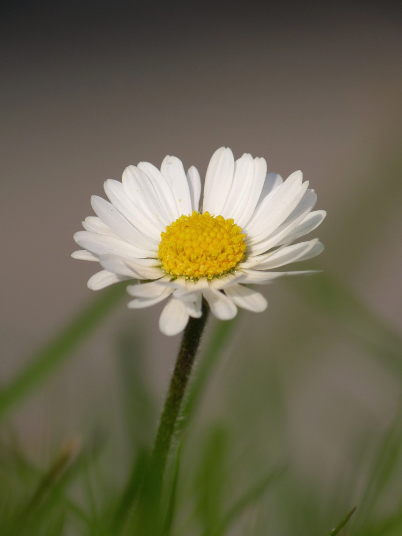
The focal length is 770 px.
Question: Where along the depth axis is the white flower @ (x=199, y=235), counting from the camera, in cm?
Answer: It's about 7.3 centimeters away.

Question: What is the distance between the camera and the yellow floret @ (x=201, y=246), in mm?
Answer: Roughly 72 millimeters.

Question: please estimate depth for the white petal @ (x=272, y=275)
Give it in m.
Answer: Depth: 0.063 meters.

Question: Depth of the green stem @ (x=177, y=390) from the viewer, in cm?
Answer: It's 6.5 centimeters away.

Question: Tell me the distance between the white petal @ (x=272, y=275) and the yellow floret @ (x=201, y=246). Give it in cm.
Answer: I get 1.1 centimeters.

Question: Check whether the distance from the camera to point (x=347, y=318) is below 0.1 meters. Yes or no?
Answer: yes

